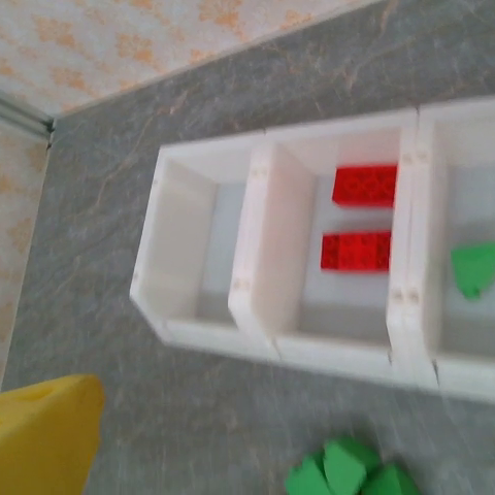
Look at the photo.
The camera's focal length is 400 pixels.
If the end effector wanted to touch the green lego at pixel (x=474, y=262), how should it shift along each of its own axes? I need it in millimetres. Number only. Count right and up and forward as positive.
(111, -55, 166)

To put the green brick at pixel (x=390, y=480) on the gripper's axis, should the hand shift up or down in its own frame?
down

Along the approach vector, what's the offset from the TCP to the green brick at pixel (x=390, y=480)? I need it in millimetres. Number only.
108

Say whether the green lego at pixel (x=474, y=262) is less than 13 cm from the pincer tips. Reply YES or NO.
NO

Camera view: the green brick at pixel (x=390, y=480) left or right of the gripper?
right

